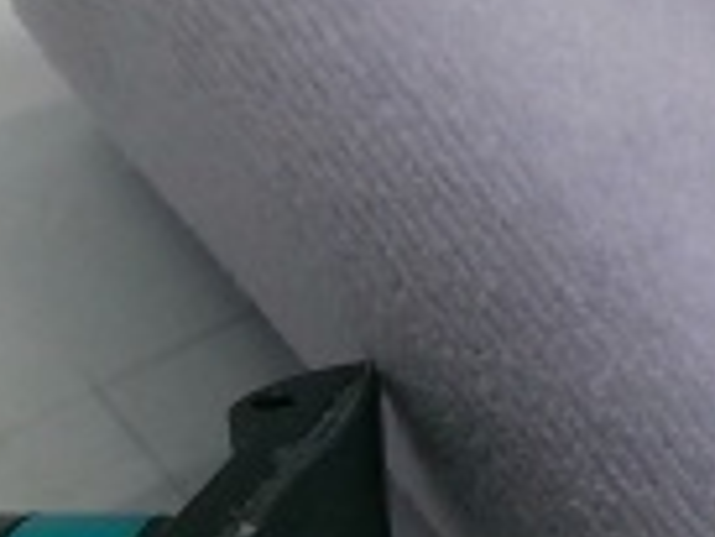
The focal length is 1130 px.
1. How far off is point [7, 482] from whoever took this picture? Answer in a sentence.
The distance between the lens and point [7, 482] is 11.2 centimeters.
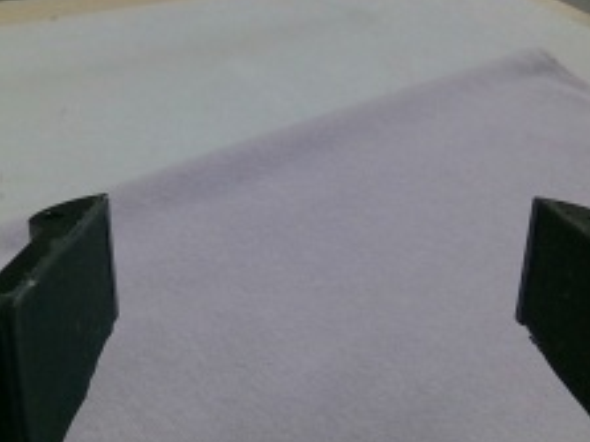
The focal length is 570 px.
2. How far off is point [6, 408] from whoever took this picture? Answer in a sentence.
The distance between the lens and point [6, 408] is 6.5 centimeters.
